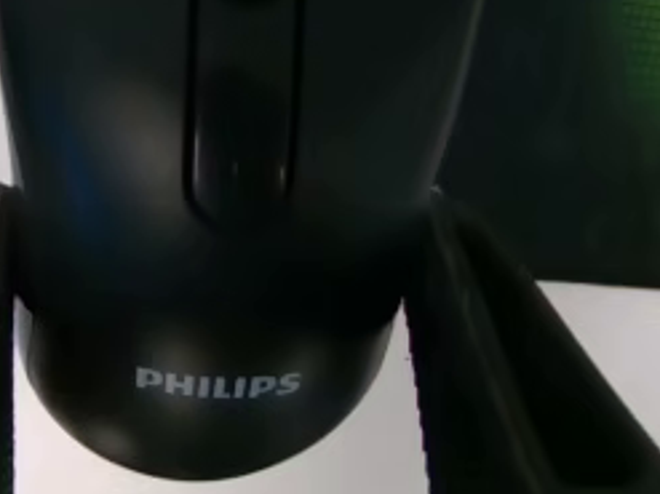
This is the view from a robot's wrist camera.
Is it more than 200 millimetres from the camera to the mouse @ (217, 121)?
Answer: No.
Need the closer of the surface at (300, 281) and the surface at (84, 481) to the camera.
Answer: The surface at (300, 281).
Which has the lower depth value, the surface at (623, 100) or the surface at (332, 220)?
Answer: The surface at (332, 220).
What's the z-distance of the surface at (129, 287) from the camera? Write numbers in words.
Answer: Ninety-nine millimetres.
Work out how far the surface at (84, 166) is from the camera's viewpoint. Write numbers in words.
Answer: Ninety-three millimetres.
Q: distance between the mouse @ (217, 121) and the surface at (351, 230)? Write numbers in words.
Answer: Twenty-one millimetres.
What's the distance from my viewpoint to the surface at (351, 230)? Write numbers in words.
Answer: One hundred three millimetres.
Please compute the straight-line distance between the surface at (84, 481) and the surface at (84, 166). Write numbers in words.
Answer: Two hundred forty-two millimetres.
